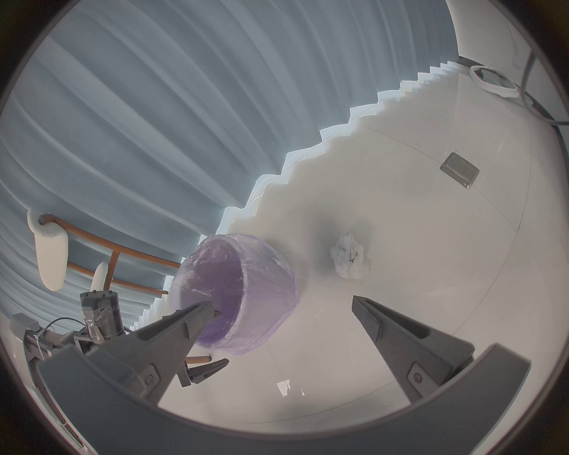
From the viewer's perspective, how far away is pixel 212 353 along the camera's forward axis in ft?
1.54

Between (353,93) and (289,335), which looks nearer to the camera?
(289,335)

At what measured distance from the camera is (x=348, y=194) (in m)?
0.47

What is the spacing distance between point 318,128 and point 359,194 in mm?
386

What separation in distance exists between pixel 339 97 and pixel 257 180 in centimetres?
51.3

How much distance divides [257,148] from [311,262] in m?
0.45

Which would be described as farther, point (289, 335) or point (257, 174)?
point (257, 174)

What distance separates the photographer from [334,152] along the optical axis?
0.58m

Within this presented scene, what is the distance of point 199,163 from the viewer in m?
0.45

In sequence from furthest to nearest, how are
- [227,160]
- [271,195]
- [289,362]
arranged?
[271,195], [227,160], [289,362]

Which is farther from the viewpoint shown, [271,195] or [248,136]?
[271,195]

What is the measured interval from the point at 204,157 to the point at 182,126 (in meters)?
0.13

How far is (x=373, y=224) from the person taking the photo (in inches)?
15.68

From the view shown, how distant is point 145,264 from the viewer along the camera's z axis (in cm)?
61.0

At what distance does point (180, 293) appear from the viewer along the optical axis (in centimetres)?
29.2

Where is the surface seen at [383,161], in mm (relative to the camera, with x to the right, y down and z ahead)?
(349, -231, 455)

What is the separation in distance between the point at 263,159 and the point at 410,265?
23.97 inches

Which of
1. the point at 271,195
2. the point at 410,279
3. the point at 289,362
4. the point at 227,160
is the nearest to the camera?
the point at 410,279

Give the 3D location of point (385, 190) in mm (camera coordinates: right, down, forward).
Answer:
(315, -116, 416)

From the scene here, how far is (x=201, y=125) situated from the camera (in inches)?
16.91

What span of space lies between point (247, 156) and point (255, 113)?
0.17m

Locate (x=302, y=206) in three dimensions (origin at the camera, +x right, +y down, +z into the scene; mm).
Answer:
(69, -78, 550)

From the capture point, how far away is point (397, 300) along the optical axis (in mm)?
292
